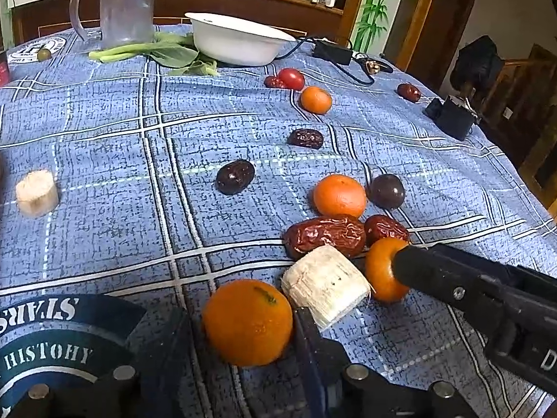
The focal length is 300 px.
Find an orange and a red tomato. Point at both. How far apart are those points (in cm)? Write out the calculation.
Orange: pixel (246, 318), depth ≈ 10.3 cm
Red tomato: pixel (291, 78), depth ≈ 30.0 cm
Difference across the image ≈ 21.6 cm
Depth difference = 30.0 - 10.3 = 19.7 cm
Total distance = √(difference across the image² + depth difference²) = √(21.6² + 19.7²) = 29.2 cm
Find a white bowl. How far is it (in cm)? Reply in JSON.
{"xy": [227, 39], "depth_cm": 29.7}
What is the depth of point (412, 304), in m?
0.151
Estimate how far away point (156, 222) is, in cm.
16.1
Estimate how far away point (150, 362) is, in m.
0.083
